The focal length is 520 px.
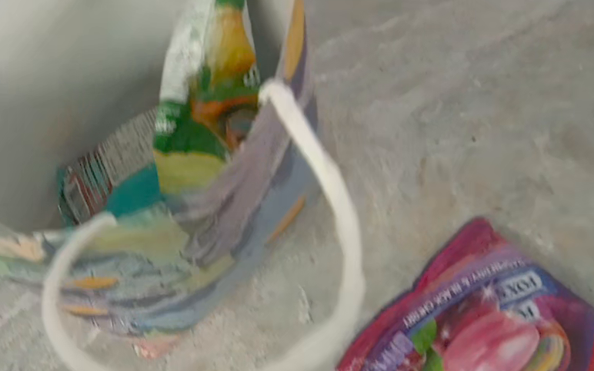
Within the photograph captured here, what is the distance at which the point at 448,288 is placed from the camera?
353mm

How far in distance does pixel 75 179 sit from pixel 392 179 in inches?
9.31

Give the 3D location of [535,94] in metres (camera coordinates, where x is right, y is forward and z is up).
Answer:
(0.157, 0.418, 0.058)

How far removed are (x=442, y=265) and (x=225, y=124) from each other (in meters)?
0.187

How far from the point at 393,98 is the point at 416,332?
174 mm

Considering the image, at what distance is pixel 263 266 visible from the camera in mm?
395

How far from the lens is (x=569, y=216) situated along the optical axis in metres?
0.383

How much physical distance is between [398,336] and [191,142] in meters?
0.186

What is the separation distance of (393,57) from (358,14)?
53 millimetres

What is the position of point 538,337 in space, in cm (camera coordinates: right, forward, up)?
(12.7, 32.8, -8.0)

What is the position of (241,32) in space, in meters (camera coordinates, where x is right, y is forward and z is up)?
(-0.029, 0.245, 0.067)

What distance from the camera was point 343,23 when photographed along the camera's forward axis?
18.51 inches

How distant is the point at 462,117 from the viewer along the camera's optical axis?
16.52 inches

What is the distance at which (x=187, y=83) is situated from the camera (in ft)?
0.777

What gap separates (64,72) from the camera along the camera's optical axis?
306mm

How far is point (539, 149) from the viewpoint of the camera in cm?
40.2

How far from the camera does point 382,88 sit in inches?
17.30

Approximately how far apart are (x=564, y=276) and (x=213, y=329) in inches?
8.93
